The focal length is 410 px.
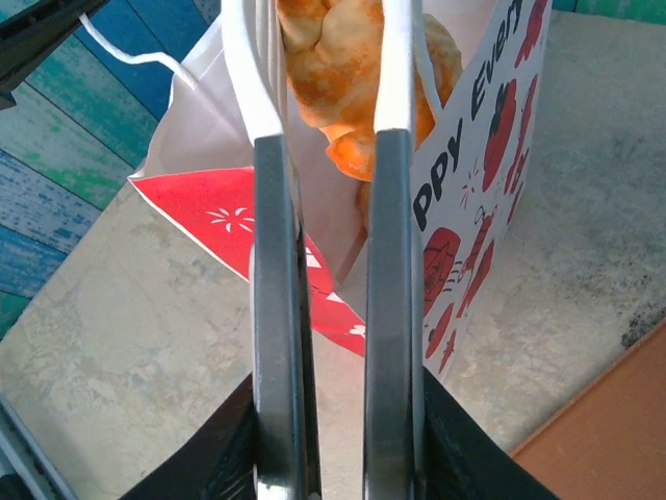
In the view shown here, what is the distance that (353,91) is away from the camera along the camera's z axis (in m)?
0.125

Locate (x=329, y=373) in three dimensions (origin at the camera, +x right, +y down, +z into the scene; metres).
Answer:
(-0.003, 0.114, 0.371)

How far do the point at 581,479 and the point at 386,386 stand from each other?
30.1cm

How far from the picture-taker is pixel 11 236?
0.534 metres

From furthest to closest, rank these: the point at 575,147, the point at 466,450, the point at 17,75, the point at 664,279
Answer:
the point at 575,147, the point at 664,279, the point at 17,75, the point at 466,450

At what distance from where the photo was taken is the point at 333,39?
12.0cm

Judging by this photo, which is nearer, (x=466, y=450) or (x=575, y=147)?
(x=466, y=450)

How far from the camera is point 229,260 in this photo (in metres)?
0.209

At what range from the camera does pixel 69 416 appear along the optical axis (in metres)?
0.437

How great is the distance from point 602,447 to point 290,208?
0.321 metres

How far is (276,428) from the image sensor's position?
0.071 meters

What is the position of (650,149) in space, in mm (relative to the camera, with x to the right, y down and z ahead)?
(285, -88, 362)

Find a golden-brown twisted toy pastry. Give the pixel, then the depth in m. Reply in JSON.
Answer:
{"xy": [343, 63], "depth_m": 0.121}

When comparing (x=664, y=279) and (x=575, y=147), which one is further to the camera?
(x=575, y=147)

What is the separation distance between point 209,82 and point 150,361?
35.0 centimetres

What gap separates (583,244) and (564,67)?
0.202m

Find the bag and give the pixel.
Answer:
(489, 157)

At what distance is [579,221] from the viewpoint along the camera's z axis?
357 mm

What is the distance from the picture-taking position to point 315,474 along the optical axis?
0.256 feet
